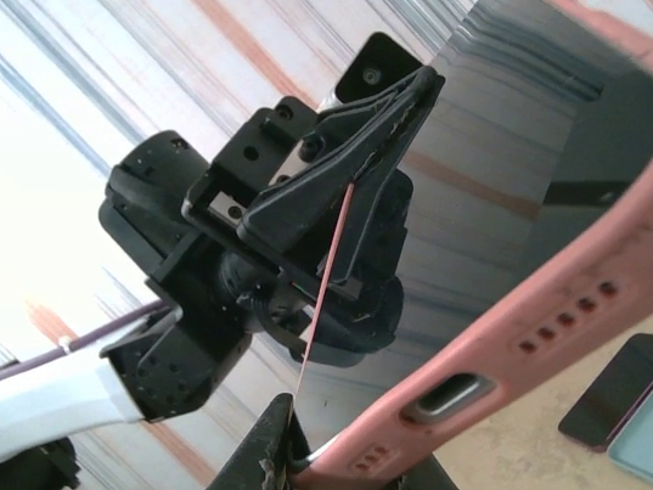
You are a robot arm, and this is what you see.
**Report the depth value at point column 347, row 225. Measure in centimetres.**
about 16.4 centimetres

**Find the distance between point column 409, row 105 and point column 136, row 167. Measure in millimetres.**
about 204 millimetres

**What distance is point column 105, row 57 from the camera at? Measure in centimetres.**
about 74.8 centimetres

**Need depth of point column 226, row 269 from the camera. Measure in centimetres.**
about 25.4 centimetres

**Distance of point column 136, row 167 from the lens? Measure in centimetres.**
about 28.8 centimetres

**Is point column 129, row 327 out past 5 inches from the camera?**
yes

